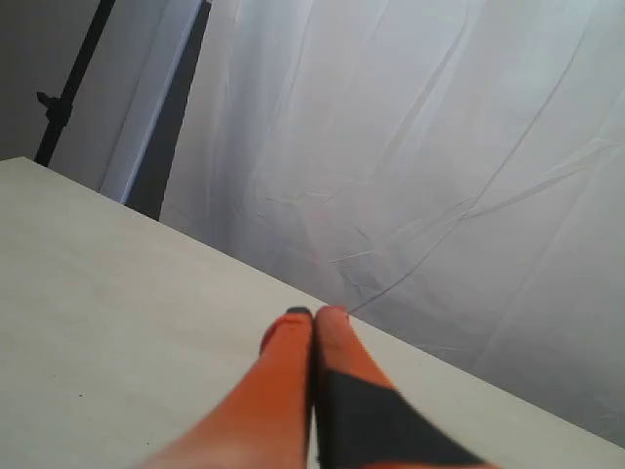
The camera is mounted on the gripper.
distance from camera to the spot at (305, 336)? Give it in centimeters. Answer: approx. 9.8 cm
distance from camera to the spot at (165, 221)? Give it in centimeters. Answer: approx. 94.2 cm
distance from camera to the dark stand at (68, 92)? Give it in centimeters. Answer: approx. 82.0 cm
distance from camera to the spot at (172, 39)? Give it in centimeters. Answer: approx. 111.8 cm
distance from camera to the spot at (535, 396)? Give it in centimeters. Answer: approx. 86.3 cm
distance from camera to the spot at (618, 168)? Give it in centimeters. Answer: approx. 73.2 cm
